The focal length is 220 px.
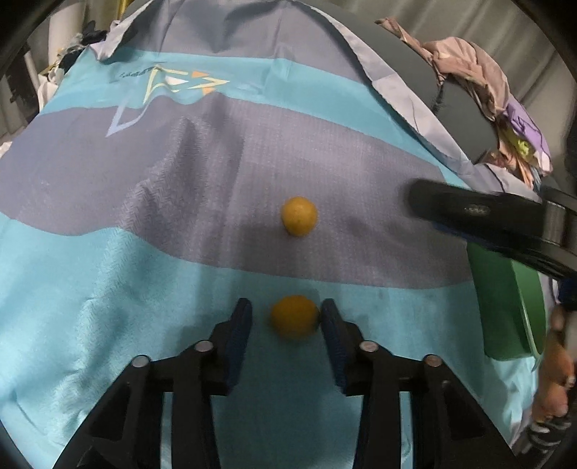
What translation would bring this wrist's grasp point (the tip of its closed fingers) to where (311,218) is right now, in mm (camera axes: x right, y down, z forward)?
(16, -54, 18)

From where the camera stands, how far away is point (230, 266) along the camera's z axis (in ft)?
0.443

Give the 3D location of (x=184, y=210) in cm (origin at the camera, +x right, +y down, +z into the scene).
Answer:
(-6.6, -2.3, 13.1)

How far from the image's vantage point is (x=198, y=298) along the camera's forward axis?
11.8 centimetres

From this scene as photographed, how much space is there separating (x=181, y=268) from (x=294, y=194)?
10.4 cm

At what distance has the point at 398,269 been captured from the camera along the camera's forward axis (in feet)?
0.577

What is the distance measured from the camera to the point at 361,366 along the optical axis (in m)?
0.068

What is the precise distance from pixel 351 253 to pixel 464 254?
0.436 ft

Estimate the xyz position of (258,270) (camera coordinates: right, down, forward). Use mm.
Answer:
(-18, 15, 140)

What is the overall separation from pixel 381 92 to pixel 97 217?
460mm

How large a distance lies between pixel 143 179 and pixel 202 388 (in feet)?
0.390

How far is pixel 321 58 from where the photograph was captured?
11.82 inches

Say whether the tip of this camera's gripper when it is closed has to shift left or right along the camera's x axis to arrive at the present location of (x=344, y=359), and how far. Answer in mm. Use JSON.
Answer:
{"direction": "right", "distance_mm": 21}

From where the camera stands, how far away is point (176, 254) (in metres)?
0.122

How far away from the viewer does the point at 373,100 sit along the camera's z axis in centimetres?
34.1

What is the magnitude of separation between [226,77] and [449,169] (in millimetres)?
430

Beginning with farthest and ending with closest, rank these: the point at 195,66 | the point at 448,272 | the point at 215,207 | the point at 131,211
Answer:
the point at 195,66, the point at 448,272, the point at 215,207, the point at 131,211

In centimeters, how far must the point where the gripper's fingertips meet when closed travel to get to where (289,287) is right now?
1.4

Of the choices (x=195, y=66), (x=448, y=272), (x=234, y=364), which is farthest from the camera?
(x=195, y=66)

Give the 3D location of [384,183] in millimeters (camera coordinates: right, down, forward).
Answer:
(102, -67, 210)

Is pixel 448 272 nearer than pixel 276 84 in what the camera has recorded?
Yes

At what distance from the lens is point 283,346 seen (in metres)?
0.120

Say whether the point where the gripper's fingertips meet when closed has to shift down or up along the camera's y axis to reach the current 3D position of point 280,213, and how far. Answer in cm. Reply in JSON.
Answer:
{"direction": "up", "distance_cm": 6.0}

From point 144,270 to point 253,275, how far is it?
0.067 metres

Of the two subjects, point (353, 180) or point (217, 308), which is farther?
point (353, 180)

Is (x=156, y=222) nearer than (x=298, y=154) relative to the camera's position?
Yes

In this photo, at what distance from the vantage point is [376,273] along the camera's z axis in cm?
16.7
